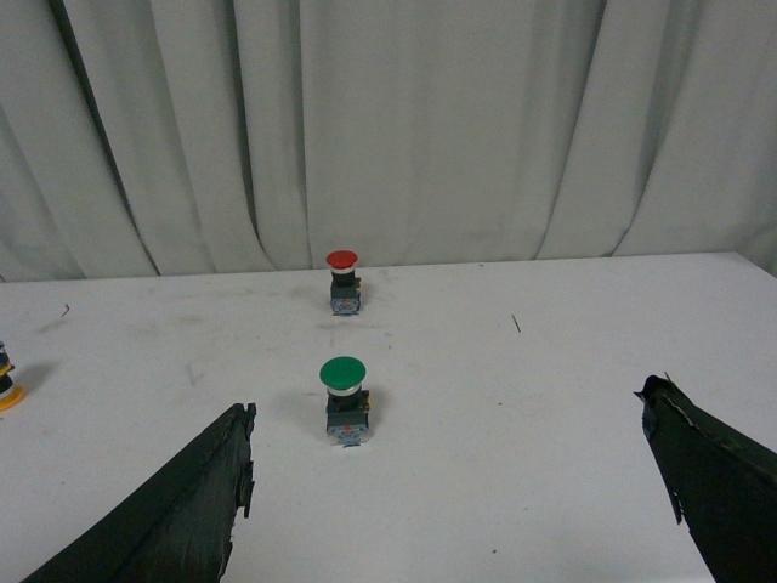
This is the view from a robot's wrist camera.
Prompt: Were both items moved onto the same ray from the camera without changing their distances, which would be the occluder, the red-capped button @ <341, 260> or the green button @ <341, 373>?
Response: the green button

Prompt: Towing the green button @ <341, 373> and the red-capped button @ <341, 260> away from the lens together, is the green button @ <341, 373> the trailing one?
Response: yes

